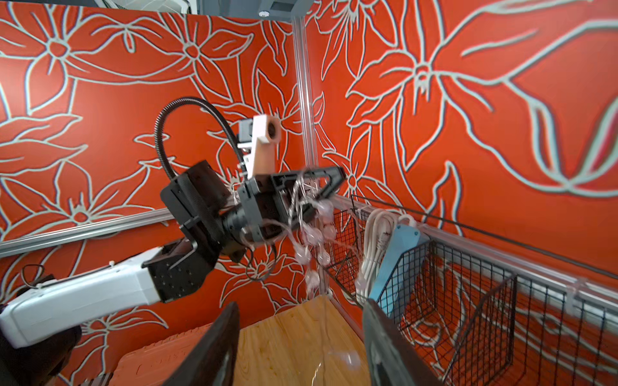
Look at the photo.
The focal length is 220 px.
Question: what is distance of the point at (x=399, y=56) to the camera
Answer: 40.1 centimetres

Question: What's the depth of the point at (x=247, y=305) in this frame?
Answer: 80.4 centimetres

Question: How far away from the viewer does the point at (x=269, y=281) sit?
Answer: 82.9 centimetres

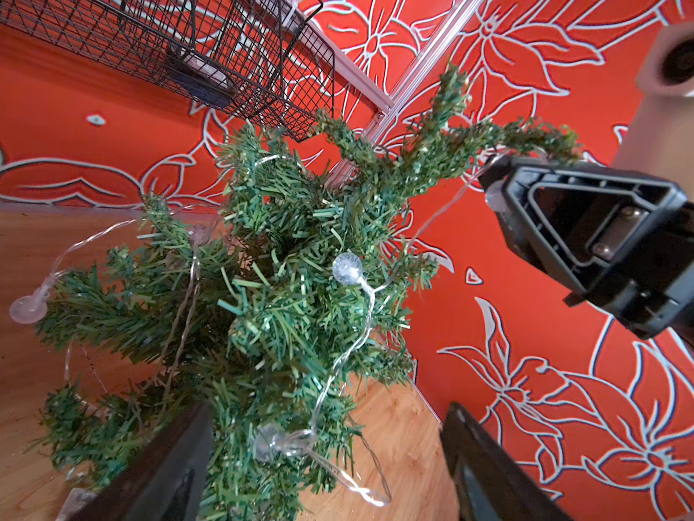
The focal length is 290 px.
Question: what is distance of the point at (x=631, y=26) to the camera
Answer: 55.1 centimetres

Question: What's the depth of the point at (x=440, y=133) in this frame?
Answer: 15.2 centimetres

Question: How far away from the viewer does the point at (x=66, y=133) sit?
Answer: 36.4 centimetres

